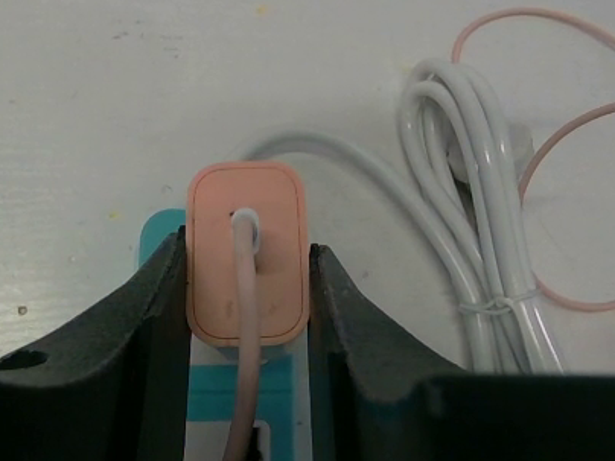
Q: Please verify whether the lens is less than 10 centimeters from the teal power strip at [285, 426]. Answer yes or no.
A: No
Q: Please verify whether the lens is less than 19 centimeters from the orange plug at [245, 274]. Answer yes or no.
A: Yes
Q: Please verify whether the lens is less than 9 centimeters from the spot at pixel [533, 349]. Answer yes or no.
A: No
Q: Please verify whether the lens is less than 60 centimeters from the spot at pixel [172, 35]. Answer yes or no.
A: Yes
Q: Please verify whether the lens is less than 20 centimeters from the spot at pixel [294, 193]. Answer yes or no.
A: Yes
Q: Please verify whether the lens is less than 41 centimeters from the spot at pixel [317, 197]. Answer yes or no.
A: Yes
